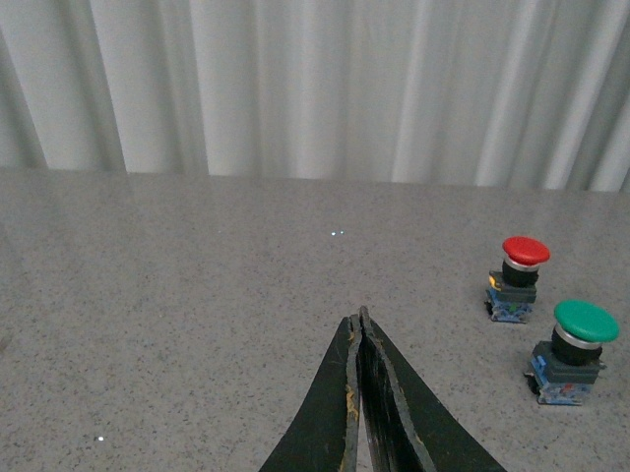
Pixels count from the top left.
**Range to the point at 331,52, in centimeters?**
The point at 331,52 sits about 58.6 centimeters away.

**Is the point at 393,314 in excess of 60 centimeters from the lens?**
no

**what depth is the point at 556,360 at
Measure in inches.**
Somewhere near 10.9 inches.

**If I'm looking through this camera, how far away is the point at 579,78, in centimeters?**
57.9 centimeters, roughly.

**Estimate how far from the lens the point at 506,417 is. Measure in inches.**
11.1 inches.

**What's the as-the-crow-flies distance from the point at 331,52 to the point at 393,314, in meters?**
0.414 meters

